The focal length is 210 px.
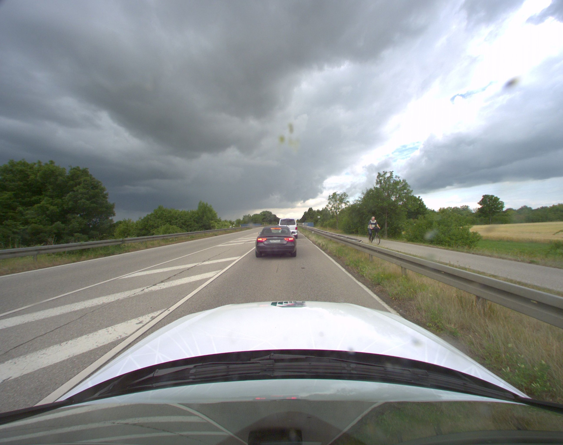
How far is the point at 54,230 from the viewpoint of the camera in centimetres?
1784

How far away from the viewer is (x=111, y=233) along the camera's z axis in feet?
72.8

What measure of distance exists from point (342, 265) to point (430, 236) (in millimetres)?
10356

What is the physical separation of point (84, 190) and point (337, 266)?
24.3m

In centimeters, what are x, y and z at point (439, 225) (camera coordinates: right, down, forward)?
(973, 26, 1332)

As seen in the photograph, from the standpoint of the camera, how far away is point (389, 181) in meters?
17.8

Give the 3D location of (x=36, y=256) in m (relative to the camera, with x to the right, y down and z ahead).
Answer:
(-9.77, 1.37, 8.28)

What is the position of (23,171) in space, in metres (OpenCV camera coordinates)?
(-23.56, -4.40, 18.95)

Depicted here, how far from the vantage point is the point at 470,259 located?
26.2 feet

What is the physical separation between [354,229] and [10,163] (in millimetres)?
34487

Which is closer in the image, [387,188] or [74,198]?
[387,188]

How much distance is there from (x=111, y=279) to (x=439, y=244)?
1627cm

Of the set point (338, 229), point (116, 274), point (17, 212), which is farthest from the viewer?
point (338, 229)

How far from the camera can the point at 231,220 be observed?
164ft

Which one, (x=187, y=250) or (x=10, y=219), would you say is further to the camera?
(x=10, y=219)

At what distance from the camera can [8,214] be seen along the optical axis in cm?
1775

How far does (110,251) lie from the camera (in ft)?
35.7

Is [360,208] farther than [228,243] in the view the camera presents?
Yes

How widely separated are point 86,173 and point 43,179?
3.22 meters

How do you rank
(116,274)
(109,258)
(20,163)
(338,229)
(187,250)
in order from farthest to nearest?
(338,229)
(20,163)
(187,250)
(109,258)
(116,274)

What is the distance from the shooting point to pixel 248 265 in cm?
782

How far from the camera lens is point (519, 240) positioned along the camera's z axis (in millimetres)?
20572

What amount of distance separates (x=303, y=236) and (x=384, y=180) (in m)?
9.76
